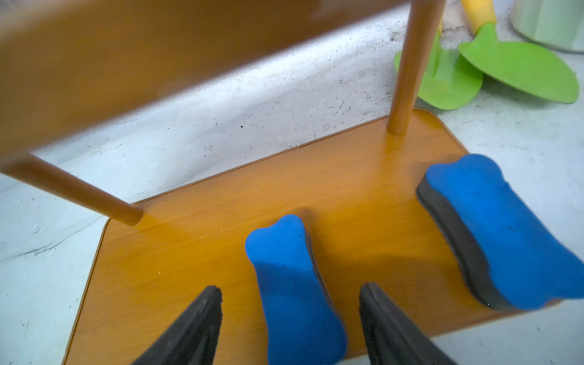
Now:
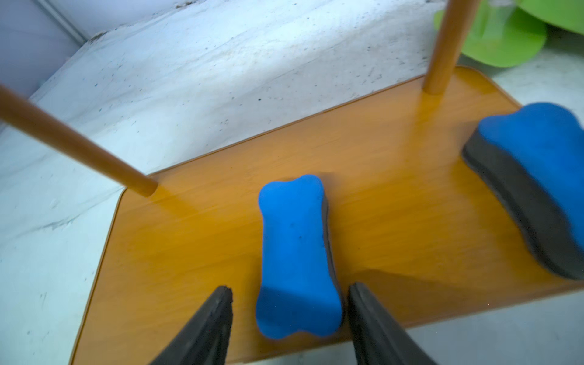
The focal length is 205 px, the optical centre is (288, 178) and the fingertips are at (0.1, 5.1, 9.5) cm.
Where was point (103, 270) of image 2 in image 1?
[87, 300]
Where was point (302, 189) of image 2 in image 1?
[285, 231]
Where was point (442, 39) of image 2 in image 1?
[401, 84]
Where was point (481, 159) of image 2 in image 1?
[429, 201]
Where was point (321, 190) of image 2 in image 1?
[302, 228]
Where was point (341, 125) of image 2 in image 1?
[315, 159]
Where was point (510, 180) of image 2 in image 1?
[449, 222]
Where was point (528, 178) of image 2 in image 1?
[461, 223]
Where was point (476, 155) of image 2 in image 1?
[426, 197]
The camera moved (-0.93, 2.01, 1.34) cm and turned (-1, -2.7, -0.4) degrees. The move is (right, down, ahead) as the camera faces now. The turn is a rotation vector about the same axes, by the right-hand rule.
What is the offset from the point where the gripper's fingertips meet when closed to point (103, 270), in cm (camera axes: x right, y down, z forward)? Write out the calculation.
In image 1: (87, 300)
Lens distortion: small, but non-square pixels can throw off triangulation
Estimated depth: about 14.9 cm
Right of the camera: about -13.5 cm
Down from the camera: about 6.3 cm
From the fingertips = (right, down, depth) - fingertips = (-13.5, 6.3, 14.9) - (0.1, 5.1, 9.5) = (-13.6, 1.2, 5.4) cm
Would the fingertips close on that exact spot? no
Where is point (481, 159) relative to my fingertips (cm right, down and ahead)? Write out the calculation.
In image 1: (429, 201)
Lens distortion: small, but non-square pixels can throw off triangulation
Estimated depth: about 10.5 cm
Right of the camera = (x - centre x) * depth / focal length = (481 - 288) * 10.5 / 205 = 9.9 cm
Down from the camera = (y - centre y) * depth / focal length = (159 - 178) * 10.5 / 205 = -1.0 cm
From the fingertips = (right, down, depth) - fingertips = (9.9, -1.0, 10.5) - (0.1, 5.1, 9.5) = (9.8, -6.1, 1.0) cm
Would the fingertips close on that exact spot? no
